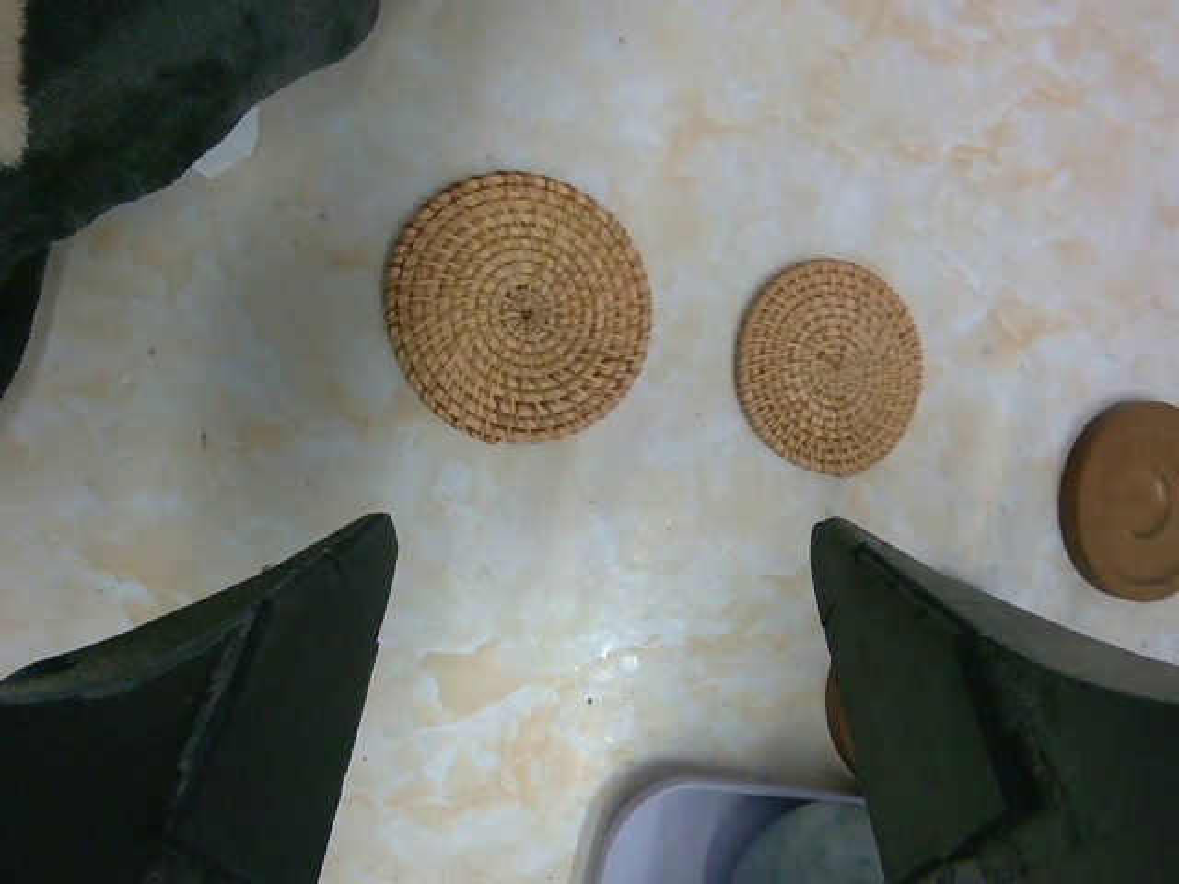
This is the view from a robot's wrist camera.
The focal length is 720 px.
The woven coaster located at 518,293 is roughly 11 centimeters across.
The camera is separated from the woven coaster located at 518,293 by 28 centimeters.
